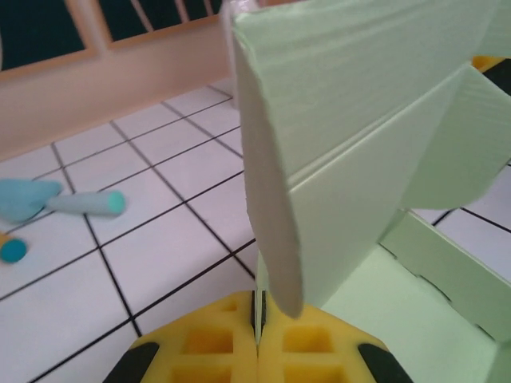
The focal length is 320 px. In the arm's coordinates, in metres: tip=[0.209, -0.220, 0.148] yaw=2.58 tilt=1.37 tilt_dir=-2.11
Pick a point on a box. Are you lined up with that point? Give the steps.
Box: pixel (367, 152)
Where the gripper would land if it went straight down: (258, 308)
Gap right in the image ~ 0.038 m
Gap up in the image ~ 0.032 m
Image right, in the arm's axes = (cos(yaw), sin(yaw)) = (cos(2.58), sin(2.58)) = (-0.846, 0.533)
Image up, in the arm's axes = (-sin(yaw), cos(yaw)) = (-0.533, -0.846)
Move = gap right * image right + gap up * image up = 0.038 * (-0.846, 0.533) + 0.032 * (-0.533, -0.846) = (-0.049, -0.007) m
New position = tip + move = (0.209, -0.220) + (-0.049, -0.007) = (0.160, -0.227) m
Length of the move = sqrt((-0.049)**2 + (-0.007)**2) = 0.049 m
Lined up (within 0.02 m)? 0.049 >= 0.02, so no
